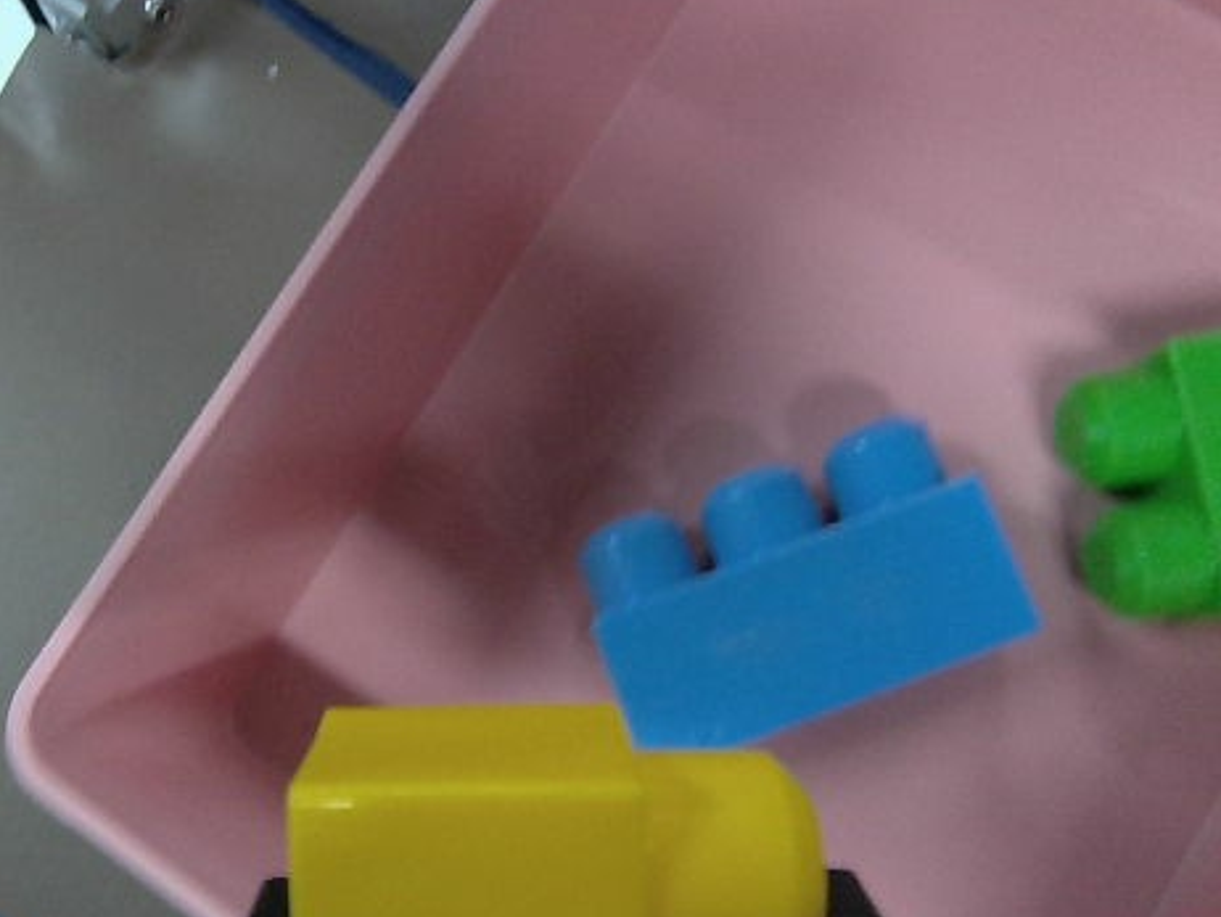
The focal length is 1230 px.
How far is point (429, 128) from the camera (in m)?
0.25
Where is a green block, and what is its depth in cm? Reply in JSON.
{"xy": [1193, 437], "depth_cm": 28.4}
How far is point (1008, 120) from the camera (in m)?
0.33
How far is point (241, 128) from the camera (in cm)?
36.0
